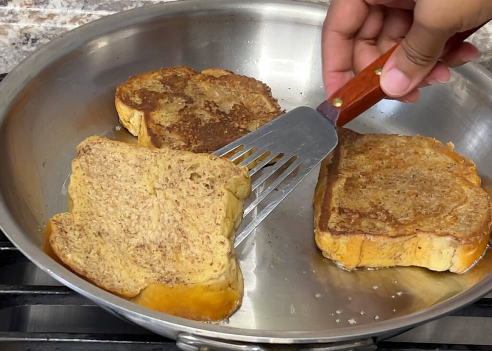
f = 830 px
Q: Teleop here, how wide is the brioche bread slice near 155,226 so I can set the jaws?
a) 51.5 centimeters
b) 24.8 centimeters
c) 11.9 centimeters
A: c)
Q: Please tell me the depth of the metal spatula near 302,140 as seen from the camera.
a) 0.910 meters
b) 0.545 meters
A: b)
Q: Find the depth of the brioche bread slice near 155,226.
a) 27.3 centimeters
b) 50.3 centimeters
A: b)
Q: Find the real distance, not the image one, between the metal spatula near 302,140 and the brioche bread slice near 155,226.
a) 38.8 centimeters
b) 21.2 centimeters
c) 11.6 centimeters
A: c)
